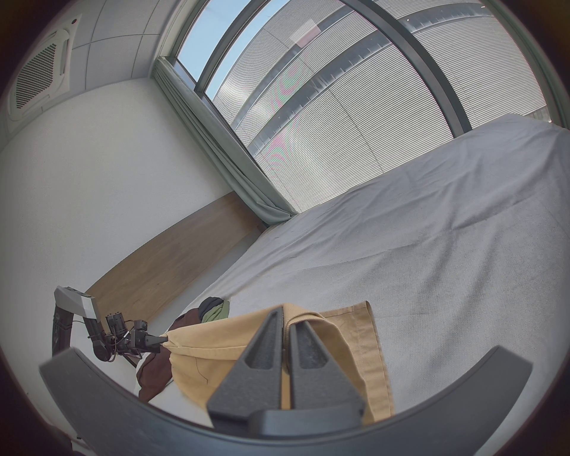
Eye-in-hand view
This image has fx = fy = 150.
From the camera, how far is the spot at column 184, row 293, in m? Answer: 0.839 m.
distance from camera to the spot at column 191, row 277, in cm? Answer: 89.9 cm.
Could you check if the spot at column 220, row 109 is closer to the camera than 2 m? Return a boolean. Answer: True
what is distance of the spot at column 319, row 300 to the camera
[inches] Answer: 11.6 in.
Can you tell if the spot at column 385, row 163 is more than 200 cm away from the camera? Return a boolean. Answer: False
